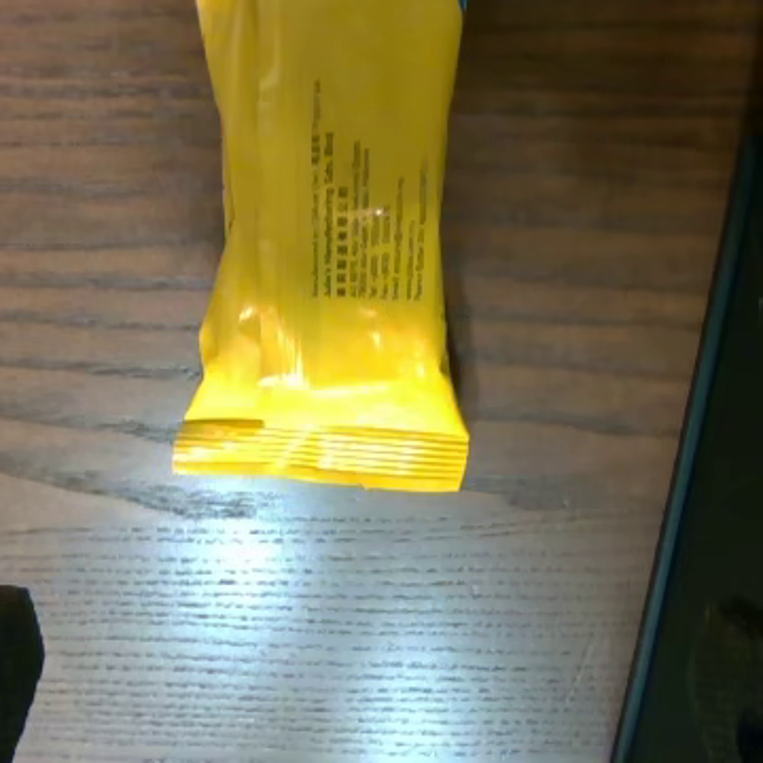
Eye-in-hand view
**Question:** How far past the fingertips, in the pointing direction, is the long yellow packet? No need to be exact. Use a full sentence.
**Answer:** The remaining forward travel before the fingers are even with the long yellow packet is 6 cm.

